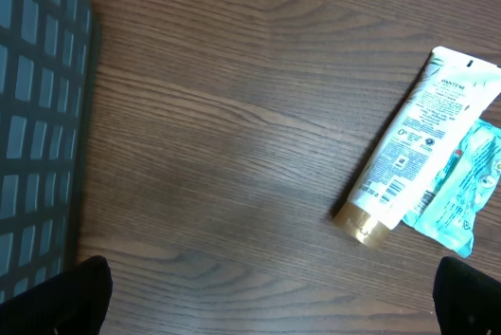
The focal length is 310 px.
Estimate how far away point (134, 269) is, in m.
0.307
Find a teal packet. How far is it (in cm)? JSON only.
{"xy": [490, 154], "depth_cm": 28.1}
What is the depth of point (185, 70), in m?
0.309
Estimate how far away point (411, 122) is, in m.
0.293
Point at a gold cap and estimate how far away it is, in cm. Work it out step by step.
Location: (357, 222)
Edges: (339, 210), (384, 240)
Apparent size = sqrt((384 - 339)^2 + (240 - 210)^2) = 54 px
Physical size ≈ 4.7 cm
Depth = focal length * physical size / apparent size = 310 * 4.7 / 54 = 27.0 cm
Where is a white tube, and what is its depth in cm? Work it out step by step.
Location: (462, 82)
Edges: (343, 227), (478, 58)
Apparent size = sqrt((478 - 343)^2 + (227 - 58)^2) = 216 px
Physical size ≈ 20.7 cm
Depth = focal length * physical size / apparent size = 310 * 20.7 / 216 = 29.7 cm
